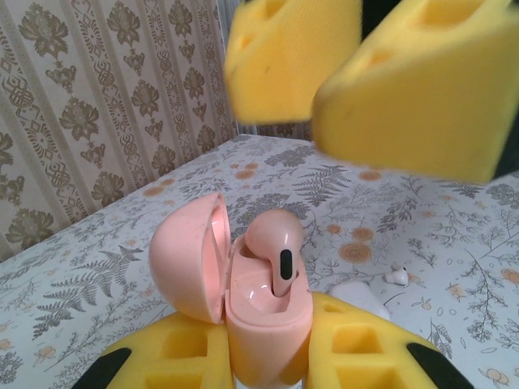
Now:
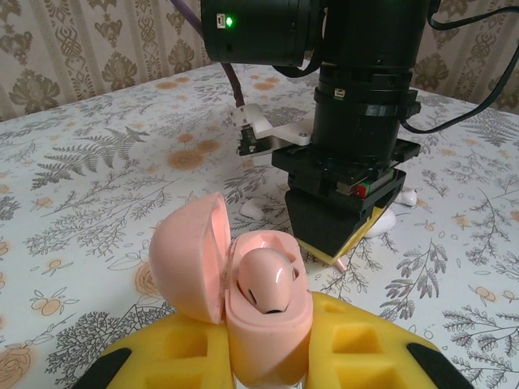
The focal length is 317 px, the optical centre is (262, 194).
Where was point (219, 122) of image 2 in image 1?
hidden
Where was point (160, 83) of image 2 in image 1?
[147, 190]
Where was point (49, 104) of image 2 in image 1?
[44, 234]
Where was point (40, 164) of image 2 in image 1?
[40, 307]
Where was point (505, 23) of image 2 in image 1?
hidden
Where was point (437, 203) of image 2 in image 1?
[428, 274]
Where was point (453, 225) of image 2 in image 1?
[449, 298]
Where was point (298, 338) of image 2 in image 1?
moved
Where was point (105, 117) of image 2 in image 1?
[98, 238]
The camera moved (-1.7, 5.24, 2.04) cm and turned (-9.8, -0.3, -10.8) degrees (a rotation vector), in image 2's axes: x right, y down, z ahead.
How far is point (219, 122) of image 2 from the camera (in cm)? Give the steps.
Same point in image 1: hidden, so can't triangulate
Depth by eye ~ 47.1 cm
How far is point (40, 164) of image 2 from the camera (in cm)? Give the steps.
Same point in image 1: (40, 307)
Lens distortion: small
Corrected for the turn = (40, 307) rotated by (9.8, 0.3, 10.8) degrees = (38, 208)
Parallax in y = 208 - 164 = 44 px
Pixels from centre = 208 - 194 = 14 px
Depth = (focal length * move down - pixels from centre * move ahead) / parallax = (317 * 5.24 - 14 * 2.04) / 44 = (1661.08 - 28.56) / 44 = 1632.52 / 44 = 37.1 cm
